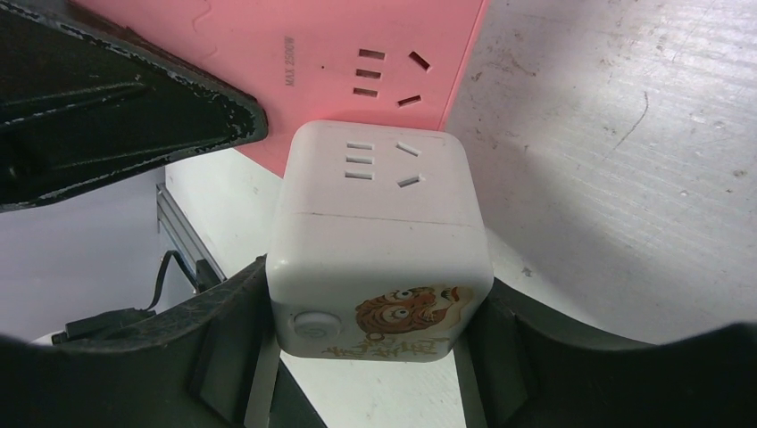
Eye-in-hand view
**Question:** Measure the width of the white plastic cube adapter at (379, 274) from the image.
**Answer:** 53 mm.

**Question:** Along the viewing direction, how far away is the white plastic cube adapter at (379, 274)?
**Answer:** 90 mm.

